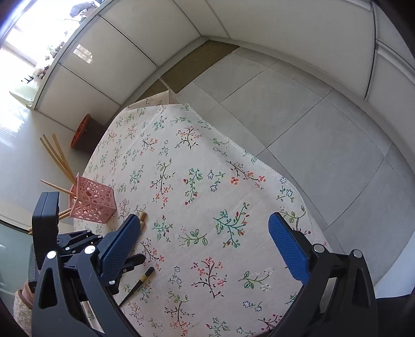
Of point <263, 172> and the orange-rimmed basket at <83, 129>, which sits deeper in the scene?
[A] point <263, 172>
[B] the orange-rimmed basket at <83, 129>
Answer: B
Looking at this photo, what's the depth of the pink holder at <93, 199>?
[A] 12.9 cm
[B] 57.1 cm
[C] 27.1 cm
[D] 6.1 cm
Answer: C
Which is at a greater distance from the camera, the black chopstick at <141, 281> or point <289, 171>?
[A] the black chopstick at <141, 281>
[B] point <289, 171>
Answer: B
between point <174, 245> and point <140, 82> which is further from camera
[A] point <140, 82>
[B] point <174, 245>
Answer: A
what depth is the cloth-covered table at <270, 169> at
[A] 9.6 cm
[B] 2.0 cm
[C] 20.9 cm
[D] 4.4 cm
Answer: C
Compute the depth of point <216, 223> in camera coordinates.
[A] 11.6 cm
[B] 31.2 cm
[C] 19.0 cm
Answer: C
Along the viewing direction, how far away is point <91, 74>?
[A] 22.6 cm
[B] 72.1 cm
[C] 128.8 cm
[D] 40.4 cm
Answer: B
